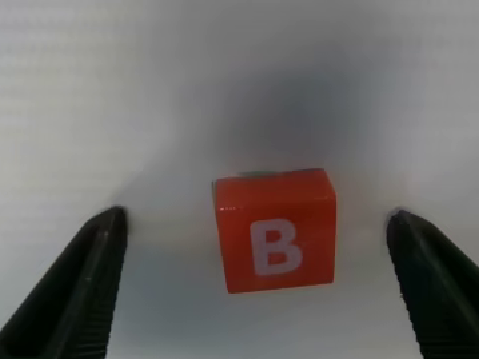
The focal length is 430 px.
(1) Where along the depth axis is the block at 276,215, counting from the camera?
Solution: 10.5 cm from the camera.
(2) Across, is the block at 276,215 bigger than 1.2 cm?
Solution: Yes.
